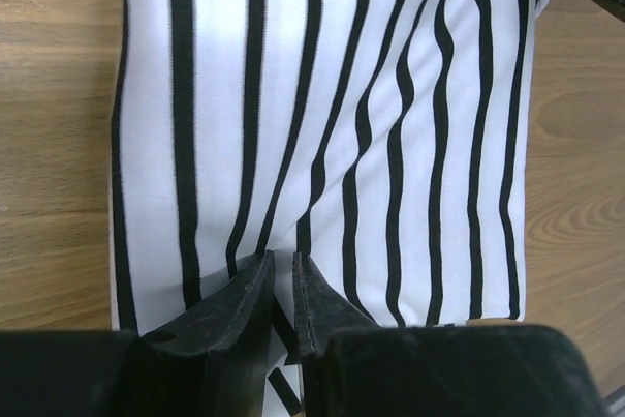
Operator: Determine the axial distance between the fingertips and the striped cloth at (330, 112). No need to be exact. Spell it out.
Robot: four centimetres
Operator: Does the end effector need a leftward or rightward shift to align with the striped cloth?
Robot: right
